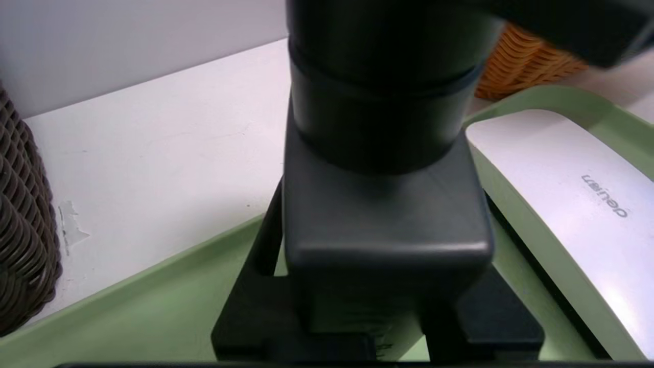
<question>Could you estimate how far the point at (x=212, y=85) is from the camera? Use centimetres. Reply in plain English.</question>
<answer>The camera is separated from the point at (x=212, y=85) by 24.9 centimetres.</answer>
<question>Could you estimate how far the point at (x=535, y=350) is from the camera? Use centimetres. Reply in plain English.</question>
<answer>The camera is separated from the point at (x=535, y=350) by 6.7 centimetres.</answer>
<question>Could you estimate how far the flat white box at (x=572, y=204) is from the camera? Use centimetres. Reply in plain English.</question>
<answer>The camera is separated from the flat white box at (x=572, y=204) by 13.8 centimetres.</answer>
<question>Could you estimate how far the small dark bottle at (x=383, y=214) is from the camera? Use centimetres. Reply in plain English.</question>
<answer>The camera is separated from the small dark bottle at (x=383, y=214) by 5.8 centimetres.</answer>
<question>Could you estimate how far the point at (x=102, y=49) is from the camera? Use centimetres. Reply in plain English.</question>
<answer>The camera is separated from the point at (x=102, y=49) by 22.2 centimetres.</answer>
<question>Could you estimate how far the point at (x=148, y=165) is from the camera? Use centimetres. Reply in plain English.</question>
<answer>The camera is separated from the point at (x=148, y=165) by 20.1 centimetres.</answer>
